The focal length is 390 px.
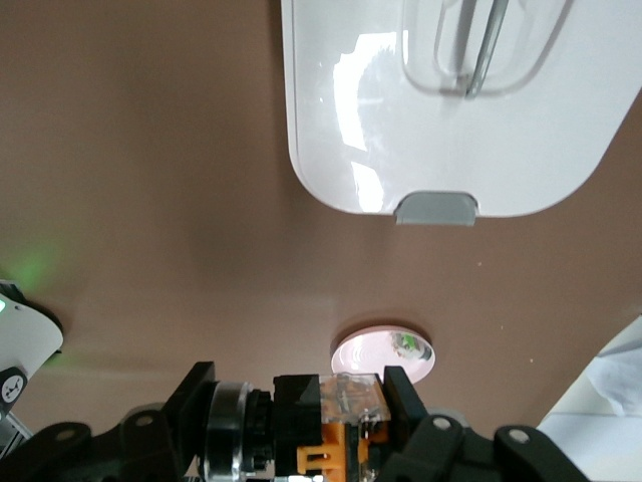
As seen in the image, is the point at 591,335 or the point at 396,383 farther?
the point at 591,335

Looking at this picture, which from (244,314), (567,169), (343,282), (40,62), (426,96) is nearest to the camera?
(426,96)

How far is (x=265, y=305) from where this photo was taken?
24.37 inches

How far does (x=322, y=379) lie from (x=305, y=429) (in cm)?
2.6

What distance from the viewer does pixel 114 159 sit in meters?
0.454

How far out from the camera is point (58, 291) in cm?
59.9

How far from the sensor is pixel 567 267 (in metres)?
0.568

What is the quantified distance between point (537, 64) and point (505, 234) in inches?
12.60

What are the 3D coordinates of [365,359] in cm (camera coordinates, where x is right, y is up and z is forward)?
(7.4, -20.6, 69.9)

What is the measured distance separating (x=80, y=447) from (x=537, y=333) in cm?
72.1

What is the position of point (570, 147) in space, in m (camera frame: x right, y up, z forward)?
(0.179, 0.071, 0.281)

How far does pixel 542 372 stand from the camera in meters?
0.745

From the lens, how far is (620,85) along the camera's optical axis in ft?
0.829

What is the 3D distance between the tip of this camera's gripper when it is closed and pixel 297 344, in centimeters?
53.6

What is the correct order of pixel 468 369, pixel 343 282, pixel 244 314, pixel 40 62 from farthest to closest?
1. pixel 468 369
2. pixel 244 314
3. pixel 343 282
4. pixel 40 62

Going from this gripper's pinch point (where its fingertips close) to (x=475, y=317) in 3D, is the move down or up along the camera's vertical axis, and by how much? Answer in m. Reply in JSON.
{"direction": "down", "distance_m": 0.058}

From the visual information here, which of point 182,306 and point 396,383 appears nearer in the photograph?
point 396,383

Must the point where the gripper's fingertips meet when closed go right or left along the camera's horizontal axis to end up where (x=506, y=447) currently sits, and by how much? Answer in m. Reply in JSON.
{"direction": "right", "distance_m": 0.057}

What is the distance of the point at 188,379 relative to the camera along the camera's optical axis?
0.139 metres

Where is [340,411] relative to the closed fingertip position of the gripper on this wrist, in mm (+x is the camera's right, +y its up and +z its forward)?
(16, 6, -33)

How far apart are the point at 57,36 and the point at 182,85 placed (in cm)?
11.8

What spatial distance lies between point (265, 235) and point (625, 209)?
47.4 centimetres

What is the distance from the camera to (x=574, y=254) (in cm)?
55.3

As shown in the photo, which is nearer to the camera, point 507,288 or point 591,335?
point 507,288

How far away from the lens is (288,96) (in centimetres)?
26.1

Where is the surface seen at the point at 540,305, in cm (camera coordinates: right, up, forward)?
(34.8, -9.7, 62.2)

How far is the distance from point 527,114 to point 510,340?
0.524 m
